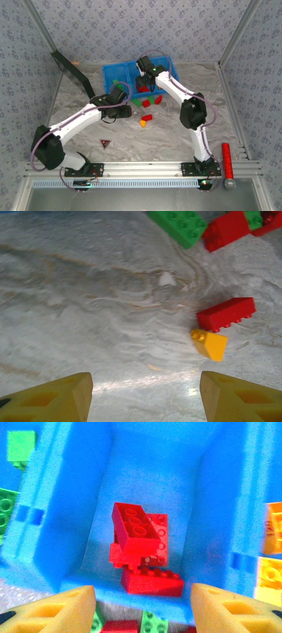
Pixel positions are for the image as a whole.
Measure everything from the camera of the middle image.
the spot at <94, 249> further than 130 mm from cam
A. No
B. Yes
B.
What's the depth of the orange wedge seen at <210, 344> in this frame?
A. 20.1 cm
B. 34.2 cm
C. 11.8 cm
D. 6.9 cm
A.
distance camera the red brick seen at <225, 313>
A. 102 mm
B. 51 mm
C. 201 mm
C.
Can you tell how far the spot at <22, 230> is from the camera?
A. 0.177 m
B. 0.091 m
A.
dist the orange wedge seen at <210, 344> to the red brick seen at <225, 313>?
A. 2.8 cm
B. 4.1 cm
B.
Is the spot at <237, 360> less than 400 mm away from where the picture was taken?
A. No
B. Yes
B.
